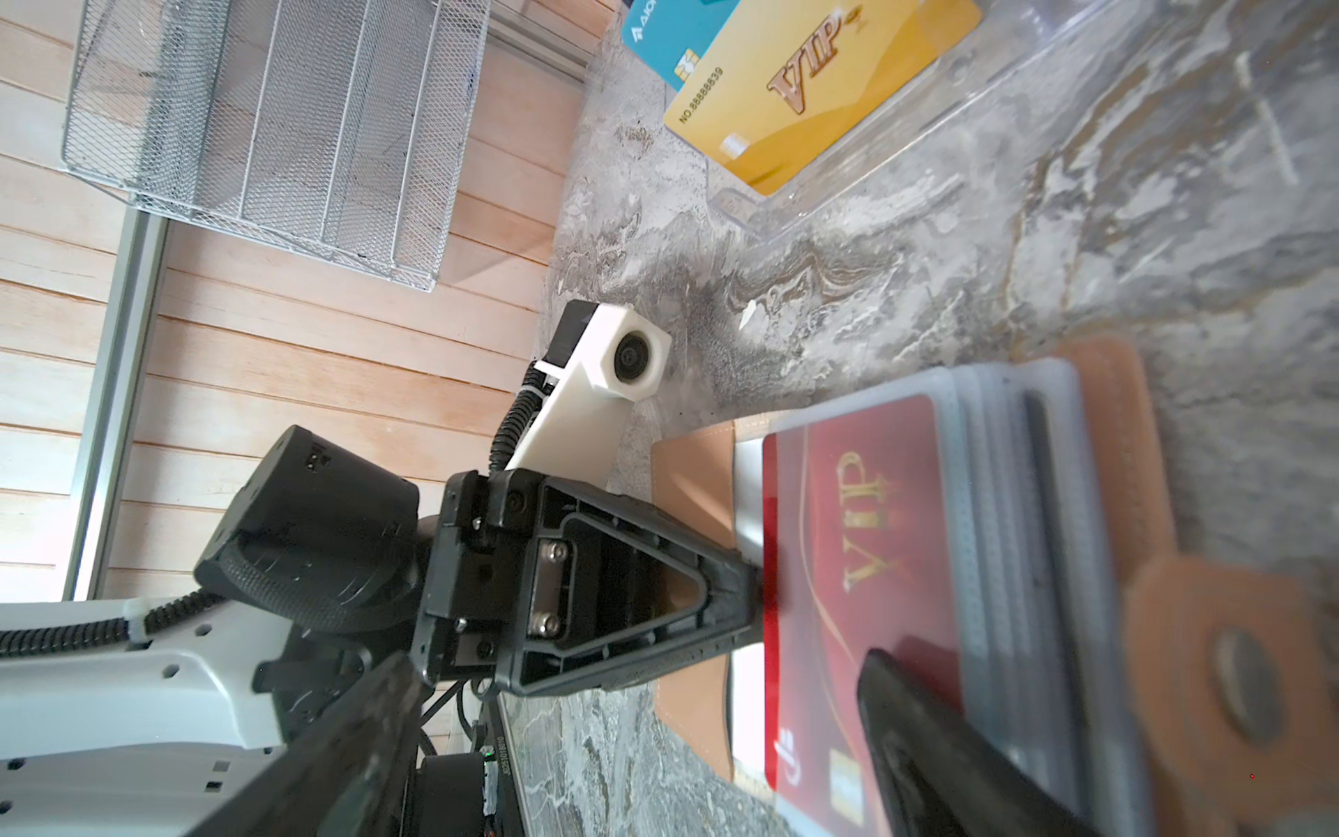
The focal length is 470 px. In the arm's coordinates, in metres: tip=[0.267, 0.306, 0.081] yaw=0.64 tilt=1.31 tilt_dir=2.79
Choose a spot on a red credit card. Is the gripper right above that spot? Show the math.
Red credit card: at (858, 579)
Going straight down, the gripper lands at: (803, 673)
Gap right in the picture ≈ 0.022 m
Gap up in the picture ≈ 0.016 m
Picture right, in the arm's axes = (cos(yaw), sin(yaw)) = (cos(0.64), sin(0.64)) = (0.802, 0.597)
Picture up, in the arm's axes = (-sin(yaw), cos(yaw)) = (-0.597, 0.802)
Move = gap right * picture right + gap up * picture up = 0.022 * (0.802, 0.597) + 0.016 * (-0.597, 0.802) = (0.008, 0.026) m
New position = tip + move = (0.267, 0.306) + (0.008, 0.026) = (0.275, 0.332) m
Length of the move = sqrt(0.008^2 + 0.026^2) = 0.027 m
Lined up (within 0.02 m)? 0.027 >= 0.02, so no
